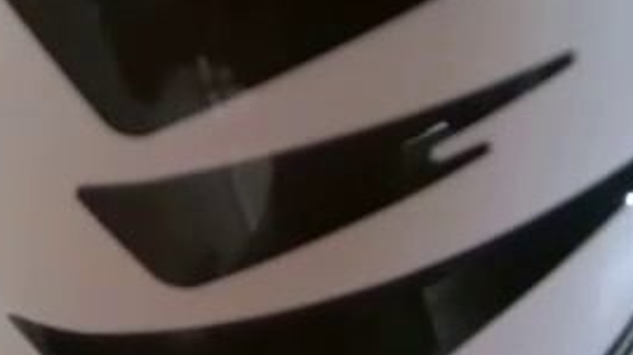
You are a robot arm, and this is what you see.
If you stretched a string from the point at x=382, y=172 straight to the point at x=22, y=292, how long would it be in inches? I'd say 1 in.
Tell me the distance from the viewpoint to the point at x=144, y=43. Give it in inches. That's 2 in.
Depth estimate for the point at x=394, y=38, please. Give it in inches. Roughly 2 in.
